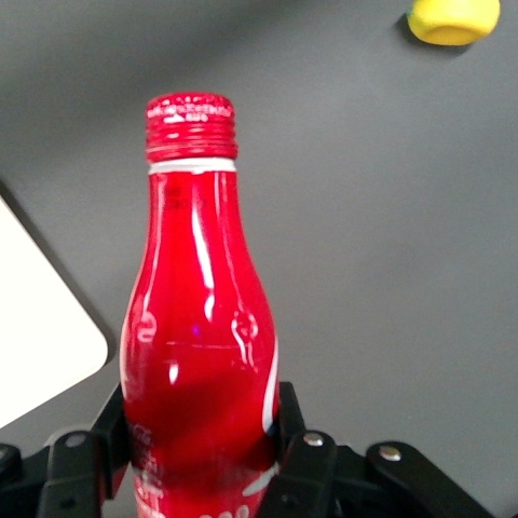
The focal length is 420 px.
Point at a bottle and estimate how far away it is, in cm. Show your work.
Pixel: (198, 339)
Edge pixels: (128, 307), (267, 304)
Size in the image = sqrt((267 - 128)^2 + (307 - 304)^2) = 139 px
True size ≈ 4.1 cm
Depth = focal length * true size / size in the image = 420 * 4.1 / 139 = 12.4 cm
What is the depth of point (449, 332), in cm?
51.5
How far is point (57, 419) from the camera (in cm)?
51.5
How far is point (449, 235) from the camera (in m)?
0.486
